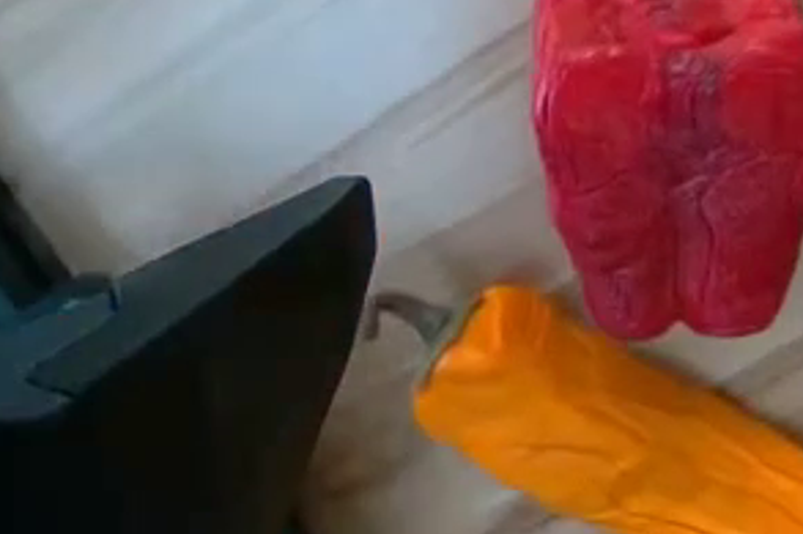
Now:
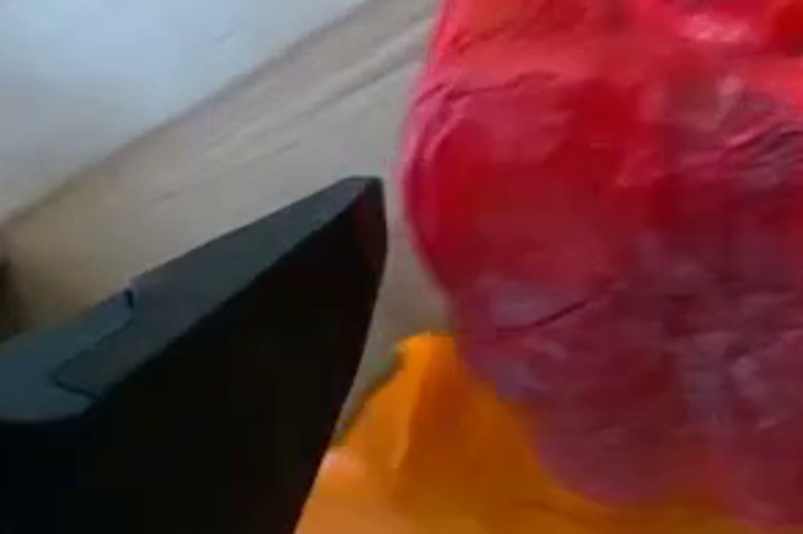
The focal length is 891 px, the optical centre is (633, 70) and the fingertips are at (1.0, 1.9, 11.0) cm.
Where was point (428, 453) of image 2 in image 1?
[515, 344]
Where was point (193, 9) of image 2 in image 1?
[328, 89]
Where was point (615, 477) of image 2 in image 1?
[637, 304]
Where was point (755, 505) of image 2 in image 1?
[717, 310]
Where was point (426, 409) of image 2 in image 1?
[501, 327]
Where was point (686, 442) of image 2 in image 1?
[679, 260]
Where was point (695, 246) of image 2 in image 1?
[679, 127]
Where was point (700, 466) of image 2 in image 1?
[686, 281]
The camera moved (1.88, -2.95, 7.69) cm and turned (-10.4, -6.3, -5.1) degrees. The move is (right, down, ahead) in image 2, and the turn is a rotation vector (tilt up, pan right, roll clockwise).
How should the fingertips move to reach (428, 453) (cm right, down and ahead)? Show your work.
Same point in image 1: (515, 344)
Lens distortion: small
Corrected for the turn = (515, 344) rotated by (10.4, 6.3, 5.1) degrees = (601, 166)
Parallax in y = 166 - 453 = -287 px
Pixels from centre = 166 - 70 = 96 px
Depth = (focal length × move down - pixels from centre × move ahead) / parallax = (891 × (-2.95) - 96 × 7.69) / (-287) = (-2628.45 - 738.24) / (-287) = -3366.69 / (-287) = 11.7 cm
Right of the camera = (x - centre x) × depth / focal length = (428 - 633) × 11.7 / 891 = -2.7 cm
Down from the camera = (y - centre y) × depth / focal length = (453 - 70) × 11.7 / 891 = 5.0 cm
Offset = (right, down, depth) - fingertips = (-2.7, 5.0, 11.7) - (1.0, 1.9, 11.0) = (-3.7, 3.1, 0.7) cm
Between the fingers? no
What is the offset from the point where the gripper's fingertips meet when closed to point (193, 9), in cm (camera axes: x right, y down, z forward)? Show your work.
Same point in image 1: (328, 89)
Lens distortion: small
Corrected for the turn = (328, 89) rotated by (10.4, 6.3, 5.1) degrees = (437, -95)
Parallax in x = 437 - 193 = 244 px
Pixels from centre = 437 - 633 = -196 px
Depth = (focal length × move right - pixels from centre × move ahead) / parallax = (891 × 1.88 - (-196) × 7.69) / 244 = (1675.08 - (-1507.24)) / 244 = 3182.32 / 244 = 13.0 cm
Right of the camera = (x - centre x) × depth / focal length = (193 - 633) × 13.0 / 891 = -6.4 cm
Down from the camera = (y - centre y) × depth / focal length = (9 - 70) × 13.0 / 891 = -0.9 cm
Offset = (right, down, depth) - fingertips = (-6.4, -0.9, 13.0) - (1.0, 1.9, 11.0) = (-7.4, -2.8, 2.0) cm
Between the fingers? no
